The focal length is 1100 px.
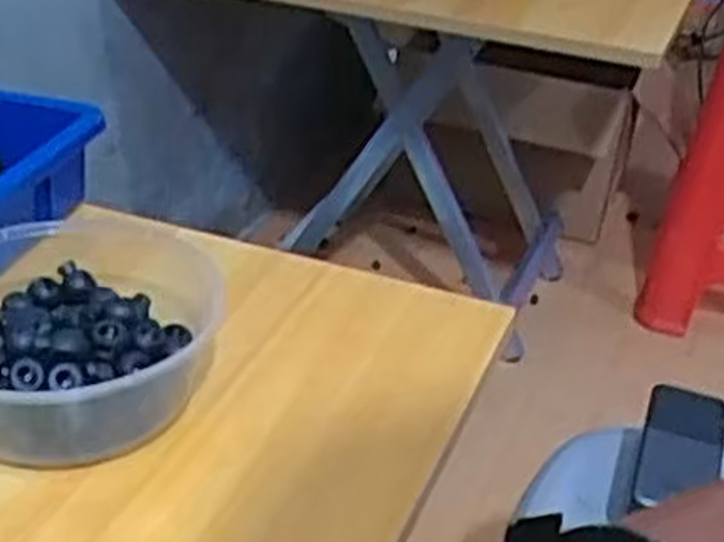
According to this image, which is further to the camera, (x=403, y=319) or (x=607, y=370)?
(x=607, y=370)

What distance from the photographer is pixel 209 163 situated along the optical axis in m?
1.494

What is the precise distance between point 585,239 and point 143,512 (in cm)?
129.2

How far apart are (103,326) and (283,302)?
124 millimetres

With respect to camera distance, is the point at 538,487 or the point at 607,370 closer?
the point at 538,487

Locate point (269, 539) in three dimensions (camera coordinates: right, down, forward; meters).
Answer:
(-0.038, 0.111, 0.449)

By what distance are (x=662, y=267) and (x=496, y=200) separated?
0.912 feet

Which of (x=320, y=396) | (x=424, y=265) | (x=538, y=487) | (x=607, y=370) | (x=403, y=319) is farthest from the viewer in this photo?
(x=424, y=265)

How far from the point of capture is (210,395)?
51.8 cm

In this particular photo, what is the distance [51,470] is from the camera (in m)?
0.466

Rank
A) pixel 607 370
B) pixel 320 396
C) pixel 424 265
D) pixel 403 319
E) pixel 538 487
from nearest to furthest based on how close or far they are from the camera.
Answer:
1. pixel 320 396
2. pixel 403 319
3. pixel 538 487
4. pixel 607 370
5. pixel 424 265

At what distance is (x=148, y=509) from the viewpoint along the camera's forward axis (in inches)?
17.81

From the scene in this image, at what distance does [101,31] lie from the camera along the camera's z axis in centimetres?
122.7

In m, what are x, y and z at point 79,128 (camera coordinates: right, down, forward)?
(-0.164, -0.083, 0.636)

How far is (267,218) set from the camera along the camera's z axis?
5.424 ft

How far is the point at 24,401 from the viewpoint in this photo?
1.400 ft

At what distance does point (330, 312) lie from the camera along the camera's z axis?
587mm

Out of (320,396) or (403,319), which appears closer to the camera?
(320,396)

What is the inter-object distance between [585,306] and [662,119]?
0.315 metres

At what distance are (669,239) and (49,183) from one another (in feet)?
3.302

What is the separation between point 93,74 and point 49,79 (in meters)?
0.068

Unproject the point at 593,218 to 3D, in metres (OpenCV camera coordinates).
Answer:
(0.344, -0.077, 1.642)

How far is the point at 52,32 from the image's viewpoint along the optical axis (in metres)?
1.236
